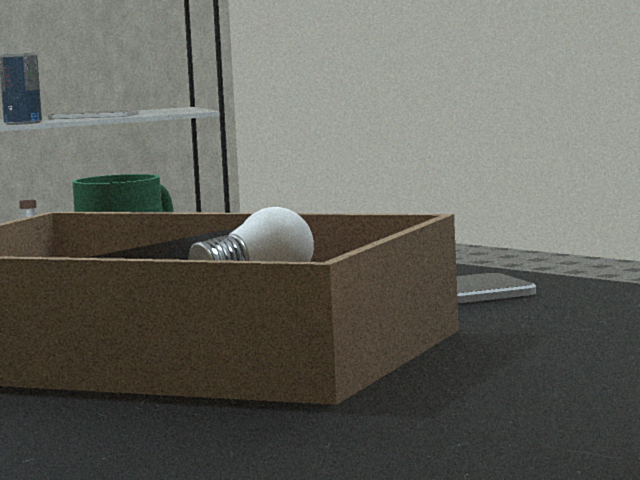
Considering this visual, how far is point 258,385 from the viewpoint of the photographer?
0.899m

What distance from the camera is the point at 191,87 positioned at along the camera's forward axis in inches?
124.63

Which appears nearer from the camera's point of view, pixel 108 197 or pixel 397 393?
pixel 397 393

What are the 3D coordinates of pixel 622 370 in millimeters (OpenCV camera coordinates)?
(168, 73, 929)

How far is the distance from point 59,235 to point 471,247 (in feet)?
19.789

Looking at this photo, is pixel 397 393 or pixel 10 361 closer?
pixel 397 393

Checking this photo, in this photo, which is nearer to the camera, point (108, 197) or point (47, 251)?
point (47, 251)

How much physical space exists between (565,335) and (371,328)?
163 millimetres

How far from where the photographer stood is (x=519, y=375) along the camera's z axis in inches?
36.57

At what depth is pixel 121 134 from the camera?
5.620 meters

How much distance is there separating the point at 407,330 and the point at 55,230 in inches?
12.09

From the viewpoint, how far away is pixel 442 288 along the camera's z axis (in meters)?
1.034

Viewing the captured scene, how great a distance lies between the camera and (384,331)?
94.4cm

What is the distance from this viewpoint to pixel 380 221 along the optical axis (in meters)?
1.066

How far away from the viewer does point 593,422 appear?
2.688 ft

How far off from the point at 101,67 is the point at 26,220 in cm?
443.6

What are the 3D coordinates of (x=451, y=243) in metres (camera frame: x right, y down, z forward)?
(0.083, 0.002, 1.048)
